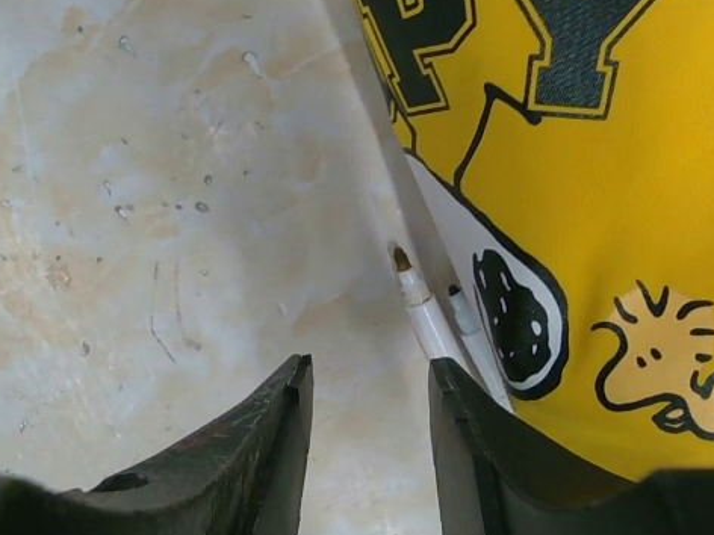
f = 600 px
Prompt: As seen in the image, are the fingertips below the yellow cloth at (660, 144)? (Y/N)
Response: Y.

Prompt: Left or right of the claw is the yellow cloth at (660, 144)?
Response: Right.

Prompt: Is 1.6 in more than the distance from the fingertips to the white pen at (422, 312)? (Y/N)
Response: Y.

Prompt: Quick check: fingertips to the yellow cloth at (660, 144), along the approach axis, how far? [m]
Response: 0.006 m.

